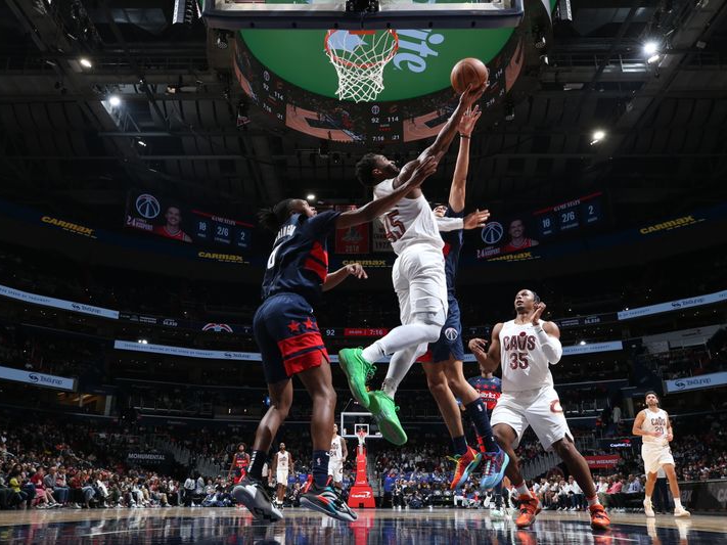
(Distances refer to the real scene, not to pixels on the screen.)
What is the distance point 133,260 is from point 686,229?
2778cm

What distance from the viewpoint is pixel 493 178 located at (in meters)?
26.1

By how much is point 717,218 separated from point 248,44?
23295 mm

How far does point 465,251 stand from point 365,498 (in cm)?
1809

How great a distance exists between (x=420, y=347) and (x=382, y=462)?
23.7m

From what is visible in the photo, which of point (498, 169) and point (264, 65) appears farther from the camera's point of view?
point (498, 169)

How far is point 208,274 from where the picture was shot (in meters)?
33.6

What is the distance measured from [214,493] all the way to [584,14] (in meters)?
18.9

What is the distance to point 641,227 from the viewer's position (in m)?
28.6

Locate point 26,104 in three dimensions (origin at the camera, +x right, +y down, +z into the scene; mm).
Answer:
(-11547, -5739, 20334)

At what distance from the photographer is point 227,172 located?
25.4 metres

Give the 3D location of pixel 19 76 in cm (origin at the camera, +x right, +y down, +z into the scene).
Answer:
(-1028, -588, 1778)

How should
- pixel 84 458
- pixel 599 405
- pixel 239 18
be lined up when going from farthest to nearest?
pixel 599 405 > pixel 84 458 > pixel 239 18

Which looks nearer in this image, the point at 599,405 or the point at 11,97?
the point at 11,97

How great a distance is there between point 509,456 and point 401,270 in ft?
6.73

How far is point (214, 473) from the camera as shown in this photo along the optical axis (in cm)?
2619

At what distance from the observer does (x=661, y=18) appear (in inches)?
591

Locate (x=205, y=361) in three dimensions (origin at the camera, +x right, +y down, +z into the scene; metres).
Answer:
(-8.81, 4.94, 33.22)

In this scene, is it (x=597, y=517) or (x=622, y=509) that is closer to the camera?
(x=597, y=517)

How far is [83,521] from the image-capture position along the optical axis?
5.86 meters

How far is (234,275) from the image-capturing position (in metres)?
33.7

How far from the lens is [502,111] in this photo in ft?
49.3

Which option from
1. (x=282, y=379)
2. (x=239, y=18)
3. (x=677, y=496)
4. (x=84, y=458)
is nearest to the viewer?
(x=282, y=379)
